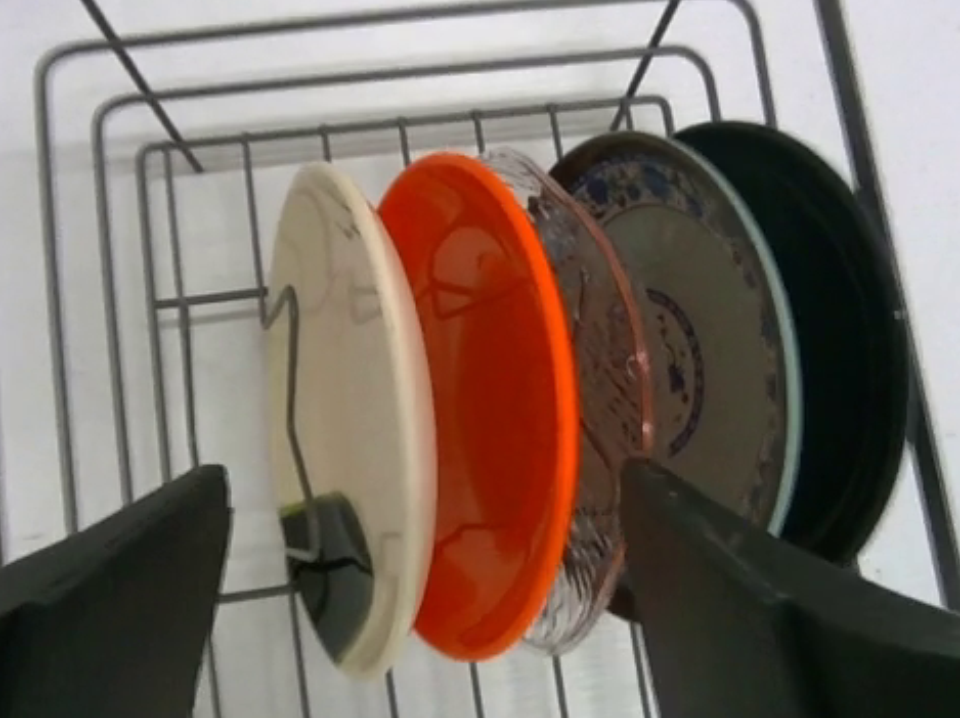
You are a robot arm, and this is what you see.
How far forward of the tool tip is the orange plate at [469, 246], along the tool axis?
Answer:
0.088m
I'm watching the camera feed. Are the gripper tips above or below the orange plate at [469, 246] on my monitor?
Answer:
below
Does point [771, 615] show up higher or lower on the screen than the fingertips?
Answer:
lower
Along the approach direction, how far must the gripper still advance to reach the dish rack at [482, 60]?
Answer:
0.242m
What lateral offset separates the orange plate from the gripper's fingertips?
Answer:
right by 0.010m
